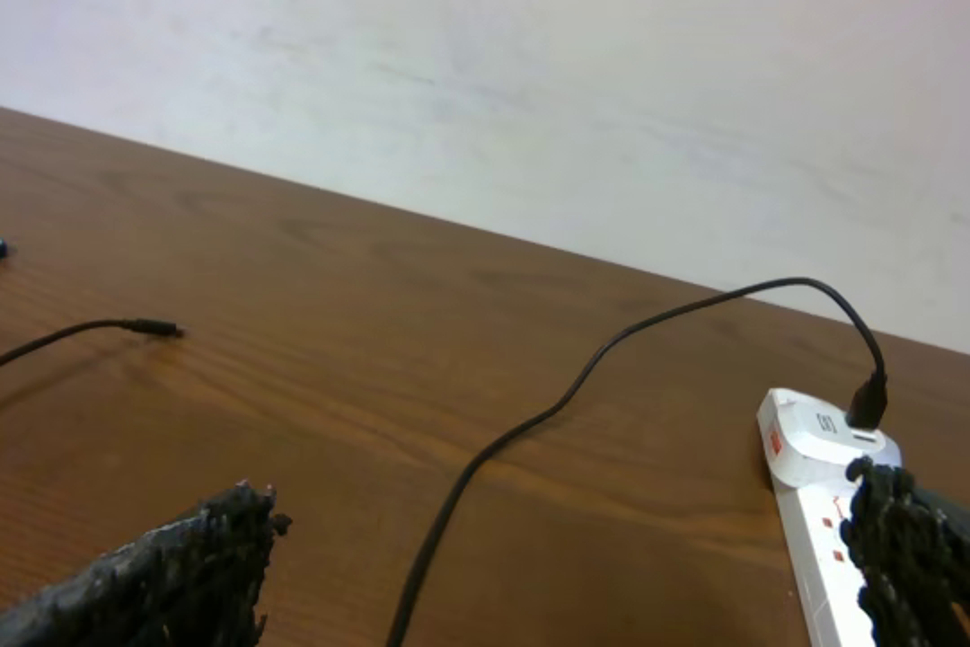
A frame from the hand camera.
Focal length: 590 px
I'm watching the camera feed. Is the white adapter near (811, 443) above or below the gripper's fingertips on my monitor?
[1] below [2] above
2

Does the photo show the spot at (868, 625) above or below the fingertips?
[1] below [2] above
1

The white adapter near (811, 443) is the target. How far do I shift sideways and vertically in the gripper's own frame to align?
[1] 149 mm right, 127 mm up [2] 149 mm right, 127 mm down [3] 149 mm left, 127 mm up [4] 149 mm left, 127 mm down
2

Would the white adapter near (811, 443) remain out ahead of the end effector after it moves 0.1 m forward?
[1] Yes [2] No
1

